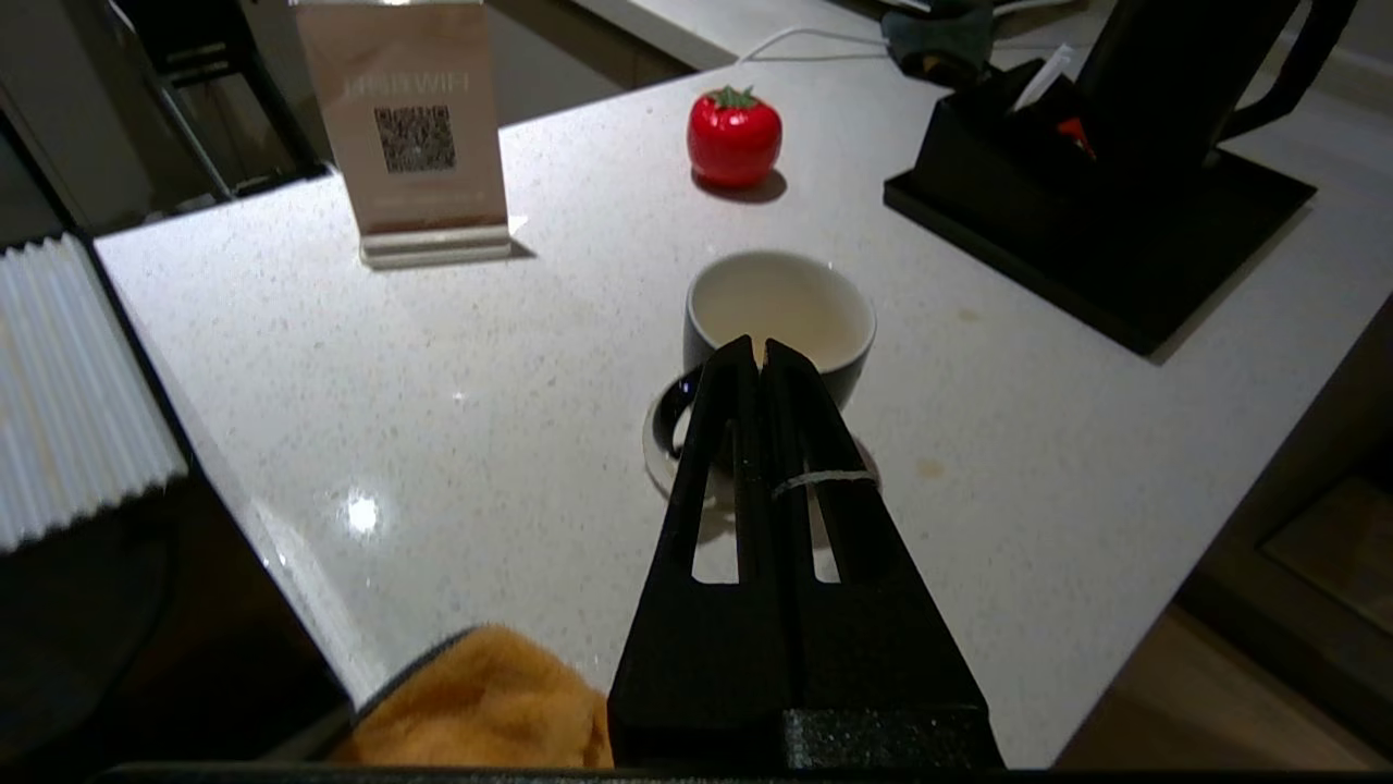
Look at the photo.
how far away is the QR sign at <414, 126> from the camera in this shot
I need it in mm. Approximately 445mm.
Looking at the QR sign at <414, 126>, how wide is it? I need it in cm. Approximately 4cm.
